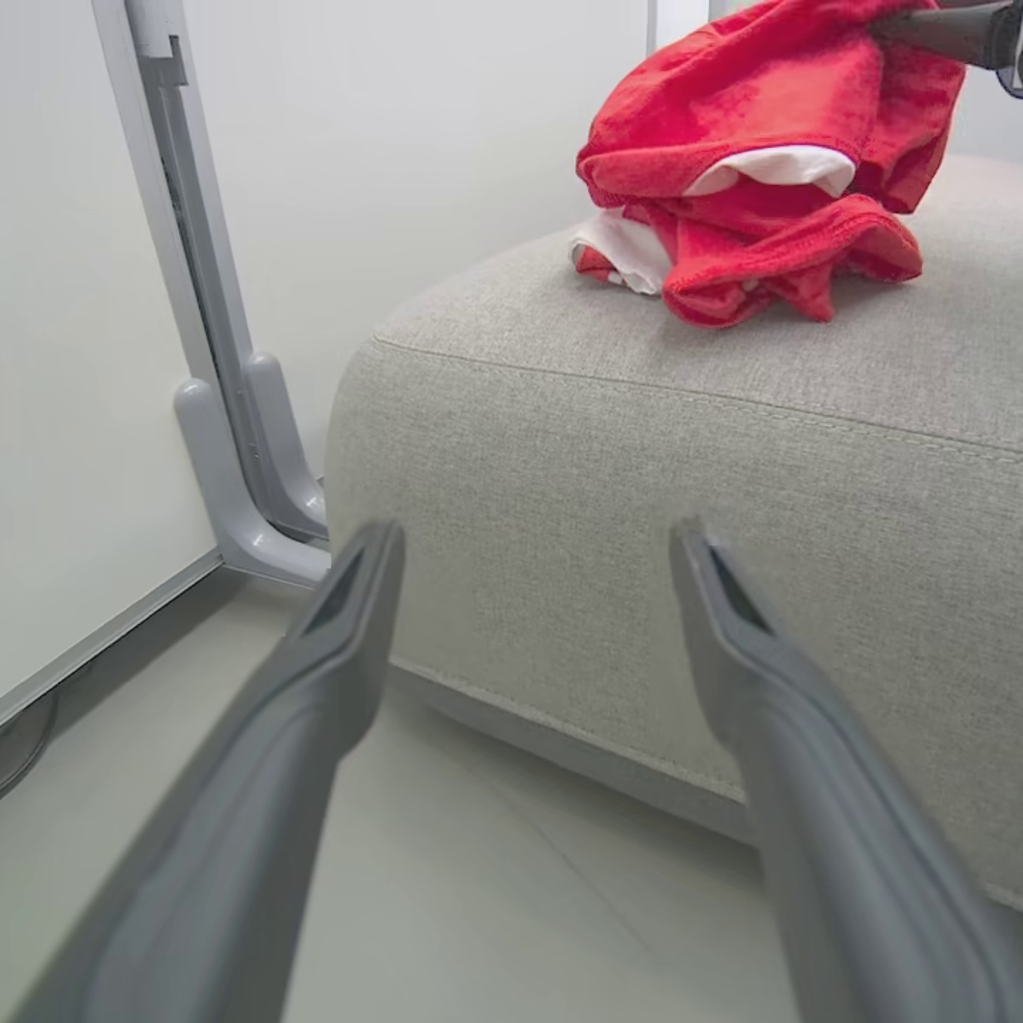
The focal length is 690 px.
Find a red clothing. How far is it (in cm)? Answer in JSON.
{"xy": [772, 186], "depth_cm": 31.7}
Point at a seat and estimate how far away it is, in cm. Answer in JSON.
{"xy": [928, 498], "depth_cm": 27.6}
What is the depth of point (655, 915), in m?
0.44
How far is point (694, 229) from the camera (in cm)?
33.5
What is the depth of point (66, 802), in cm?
51.7
